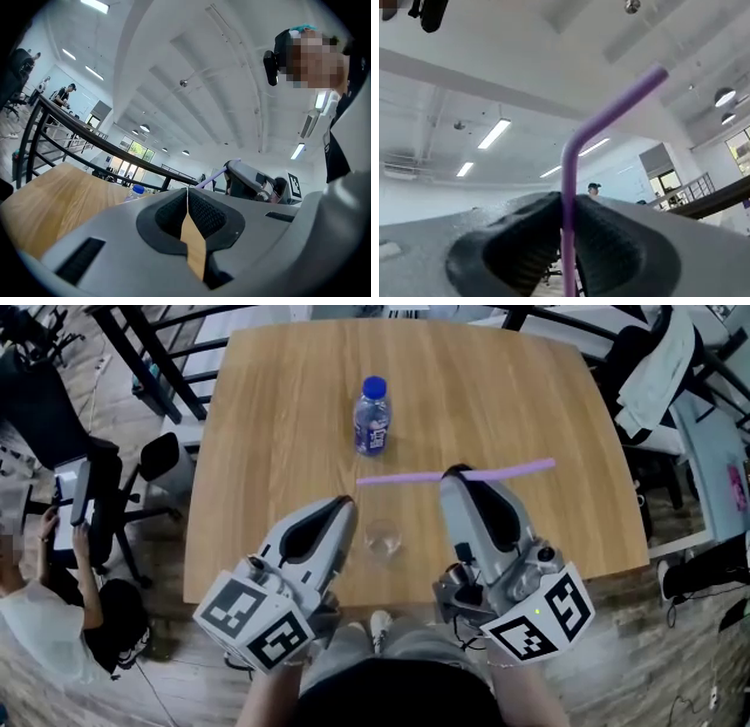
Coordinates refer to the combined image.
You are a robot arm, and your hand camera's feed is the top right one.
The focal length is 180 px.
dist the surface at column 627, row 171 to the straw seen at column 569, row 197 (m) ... 5.9
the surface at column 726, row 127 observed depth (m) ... 5.3
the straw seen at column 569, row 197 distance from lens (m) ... 0.1
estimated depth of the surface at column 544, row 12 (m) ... 2.2
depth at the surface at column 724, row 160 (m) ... 5.5
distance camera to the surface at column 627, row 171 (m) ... 5.7
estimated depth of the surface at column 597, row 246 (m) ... 0.1
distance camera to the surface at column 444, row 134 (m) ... 4.4
